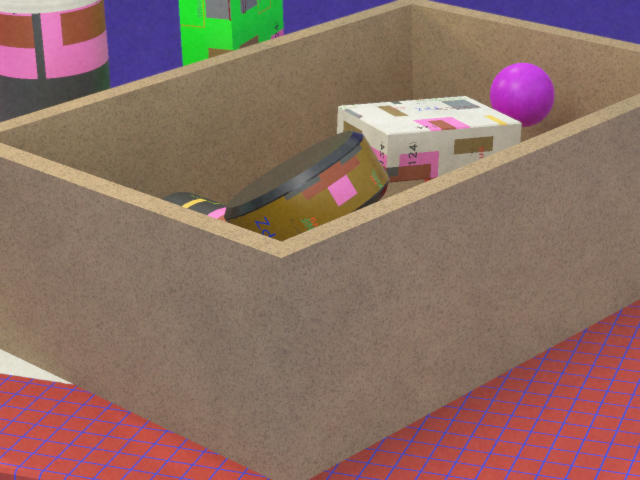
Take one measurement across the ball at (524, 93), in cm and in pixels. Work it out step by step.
True size ~ 3.9 cm
Edge pixels: (497, 76), (550, 109)
Apparent size = sqrt((550 - 497)**2 + (109 - 76)**2) = 62 px
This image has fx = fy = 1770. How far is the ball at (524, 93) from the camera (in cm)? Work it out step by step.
Distance from the camera = focal length * true size / apparent size = 1770 * 3.9 / 62 = 111.3 cm
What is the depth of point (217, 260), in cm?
83.2
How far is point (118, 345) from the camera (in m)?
0.912
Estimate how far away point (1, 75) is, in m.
1.117
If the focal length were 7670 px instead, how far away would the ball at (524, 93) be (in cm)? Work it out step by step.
Distance from the camera = focal length * true size / apparent size = 7670 * 3.9 / 62 = 482.5 cm
